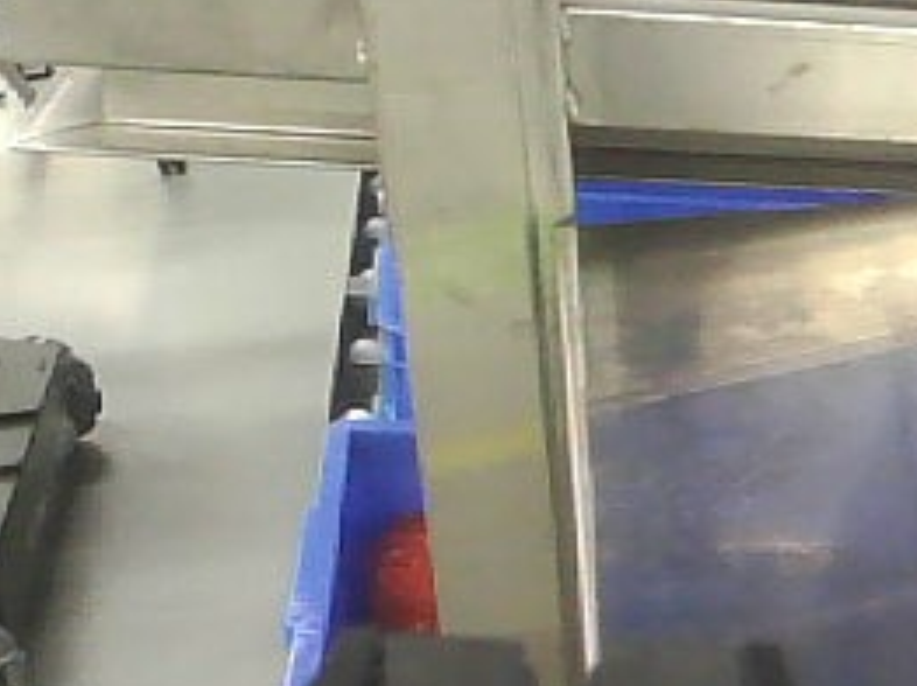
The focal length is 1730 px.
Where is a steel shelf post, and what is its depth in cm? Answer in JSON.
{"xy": [467, 117], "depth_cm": 57.7}
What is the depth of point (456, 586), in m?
0.52
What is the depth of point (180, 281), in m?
2.68
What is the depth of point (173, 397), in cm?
230.3
